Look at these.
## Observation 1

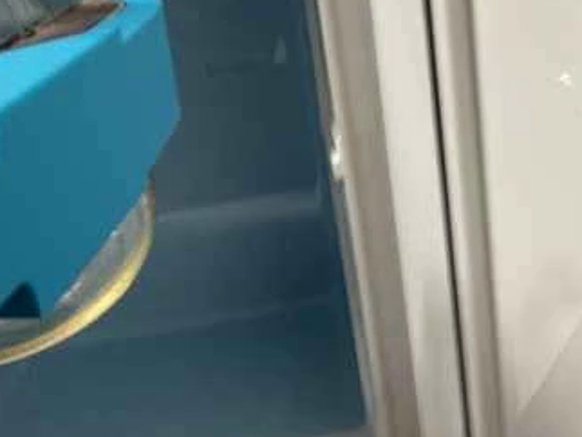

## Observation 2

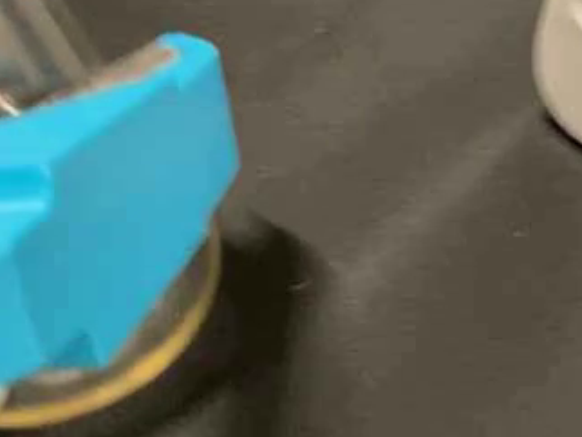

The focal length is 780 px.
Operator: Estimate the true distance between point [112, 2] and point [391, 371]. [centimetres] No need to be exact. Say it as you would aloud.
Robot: sixteen centimetres
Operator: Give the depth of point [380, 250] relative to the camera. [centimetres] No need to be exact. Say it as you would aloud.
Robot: twenty-one centimetres
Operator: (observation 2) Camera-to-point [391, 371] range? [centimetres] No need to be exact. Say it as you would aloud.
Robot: nineteen centimetres
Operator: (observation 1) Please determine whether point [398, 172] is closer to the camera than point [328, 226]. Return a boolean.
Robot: true
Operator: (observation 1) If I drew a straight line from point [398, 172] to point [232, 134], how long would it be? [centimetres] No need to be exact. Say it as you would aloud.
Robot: twenty-three centimetres
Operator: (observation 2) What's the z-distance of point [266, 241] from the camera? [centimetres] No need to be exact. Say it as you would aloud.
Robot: twenty-one centimetres
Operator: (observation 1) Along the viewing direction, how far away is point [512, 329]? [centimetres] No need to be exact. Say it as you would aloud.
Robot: twenty-one centimetres
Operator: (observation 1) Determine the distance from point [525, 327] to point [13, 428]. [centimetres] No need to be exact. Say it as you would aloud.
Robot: thirty-one centimetres
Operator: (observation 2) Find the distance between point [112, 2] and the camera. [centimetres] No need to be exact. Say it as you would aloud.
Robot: twenty-seven centimetres
